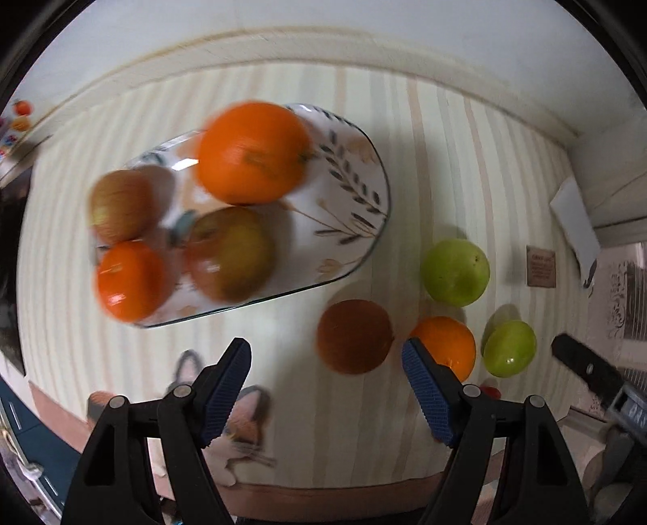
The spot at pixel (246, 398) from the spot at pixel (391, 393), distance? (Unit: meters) 0.131 m
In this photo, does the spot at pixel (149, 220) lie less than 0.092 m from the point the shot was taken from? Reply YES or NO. NO
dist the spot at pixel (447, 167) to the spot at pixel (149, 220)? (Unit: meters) 0.288 m
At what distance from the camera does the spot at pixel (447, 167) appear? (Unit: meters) 0.219 m
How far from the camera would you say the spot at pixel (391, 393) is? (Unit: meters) 0.202 m
